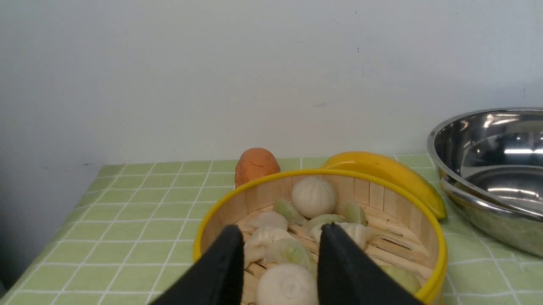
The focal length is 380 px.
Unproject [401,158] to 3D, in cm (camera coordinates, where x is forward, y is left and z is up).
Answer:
(57.8, -19.3, -0.1)

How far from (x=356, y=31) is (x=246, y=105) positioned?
188 millimetres

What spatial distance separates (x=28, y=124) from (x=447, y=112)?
644 mm

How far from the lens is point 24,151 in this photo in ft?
2.09

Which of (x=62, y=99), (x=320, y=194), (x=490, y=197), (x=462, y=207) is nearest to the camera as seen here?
(x=490, y=197)

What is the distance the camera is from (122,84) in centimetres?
57.0

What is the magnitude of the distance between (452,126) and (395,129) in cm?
8.8

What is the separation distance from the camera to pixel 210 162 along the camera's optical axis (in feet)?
2.04

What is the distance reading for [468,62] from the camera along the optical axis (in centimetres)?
52.2

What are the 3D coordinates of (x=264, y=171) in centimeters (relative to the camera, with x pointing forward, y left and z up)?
(47.4, 1.1, -1.8)

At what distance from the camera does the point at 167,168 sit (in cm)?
61.2

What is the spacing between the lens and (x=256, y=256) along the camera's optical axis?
0.38 m

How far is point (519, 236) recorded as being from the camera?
0.35 meters

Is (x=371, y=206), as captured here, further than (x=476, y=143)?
No

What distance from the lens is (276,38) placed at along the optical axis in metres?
0.52

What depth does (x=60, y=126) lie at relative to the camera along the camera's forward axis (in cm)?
61.0

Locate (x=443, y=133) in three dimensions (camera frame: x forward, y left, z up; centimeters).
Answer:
(48.7, -21.5, 3.0)

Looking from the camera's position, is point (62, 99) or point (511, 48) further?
point (62, 99)

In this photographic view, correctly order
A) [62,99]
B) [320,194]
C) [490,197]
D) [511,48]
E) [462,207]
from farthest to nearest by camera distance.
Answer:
[62,99], [511,48], [320,194], [462,207], [490,197]

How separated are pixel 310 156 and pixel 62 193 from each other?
1.442 feet

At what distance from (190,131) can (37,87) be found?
0.23 metres

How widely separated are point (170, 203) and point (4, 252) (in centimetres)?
47.6

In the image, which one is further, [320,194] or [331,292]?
[320,194]
